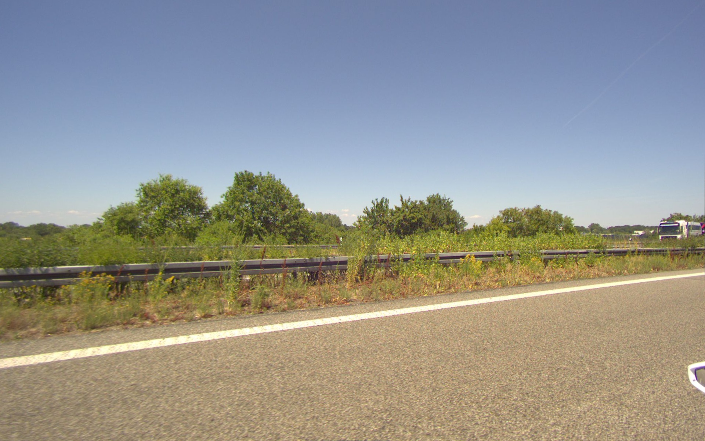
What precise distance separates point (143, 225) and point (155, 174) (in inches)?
207

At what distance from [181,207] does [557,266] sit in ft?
101

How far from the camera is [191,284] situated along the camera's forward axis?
7.02 meters

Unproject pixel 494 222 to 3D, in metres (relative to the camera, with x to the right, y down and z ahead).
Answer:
(18.72, -0.12, 48.43)

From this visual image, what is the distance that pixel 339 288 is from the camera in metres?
7.35

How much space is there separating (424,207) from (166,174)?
27.3 m

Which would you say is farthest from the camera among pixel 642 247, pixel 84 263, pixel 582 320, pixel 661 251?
pixel 661 251

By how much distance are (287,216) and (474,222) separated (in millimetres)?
31127

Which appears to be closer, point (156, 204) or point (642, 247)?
point (642, 247)

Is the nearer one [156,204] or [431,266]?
[431,266]

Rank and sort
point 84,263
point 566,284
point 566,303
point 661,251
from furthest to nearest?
point 661,251
point 566,284
point 566,303
point 84,263

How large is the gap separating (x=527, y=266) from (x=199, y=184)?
1244 inches

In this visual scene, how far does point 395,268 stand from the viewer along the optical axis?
9.60m

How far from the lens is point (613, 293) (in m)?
8.22

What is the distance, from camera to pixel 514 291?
26.9 feet

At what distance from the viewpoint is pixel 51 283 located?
19.4ft

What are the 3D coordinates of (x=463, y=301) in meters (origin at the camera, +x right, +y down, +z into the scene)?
(2.09, 1.46, 6.99)

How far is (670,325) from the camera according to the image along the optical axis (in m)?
5.70

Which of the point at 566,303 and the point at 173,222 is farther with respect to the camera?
the point at 173,222

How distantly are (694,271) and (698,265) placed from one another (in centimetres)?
333

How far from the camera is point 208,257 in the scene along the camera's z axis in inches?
290

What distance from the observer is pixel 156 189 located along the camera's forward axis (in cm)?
3248

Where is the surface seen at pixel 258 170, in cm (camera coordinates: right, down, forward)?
(-961, -503, 3604)
